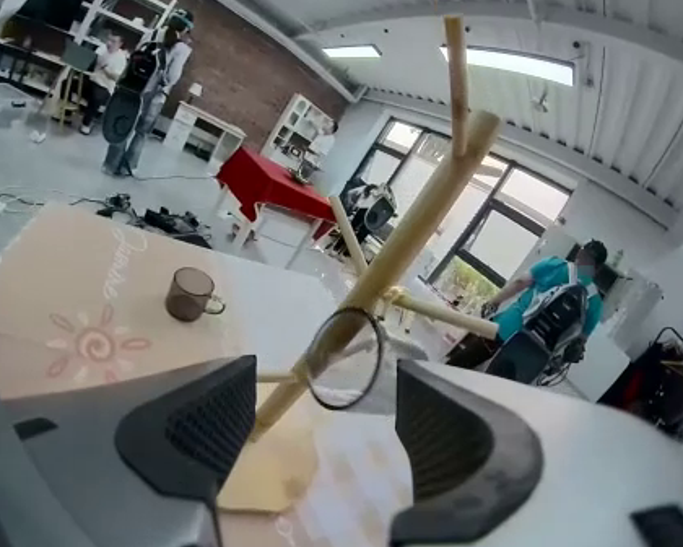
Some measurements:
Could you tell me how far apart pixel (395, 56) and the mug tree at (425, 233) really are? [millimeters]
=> 3900 millimeters
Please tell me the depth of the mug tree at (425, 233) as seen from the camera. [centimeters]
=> 13.8 centimeters
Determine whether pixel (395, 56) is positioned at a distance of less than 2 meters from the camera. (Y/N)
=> N
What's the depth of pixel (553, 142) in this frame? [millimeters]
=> 2280 millimeters
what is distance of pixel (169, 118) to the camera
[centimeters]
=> 301.2 centimeters
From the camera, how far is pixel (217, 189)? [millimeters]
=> 2905 millimeters
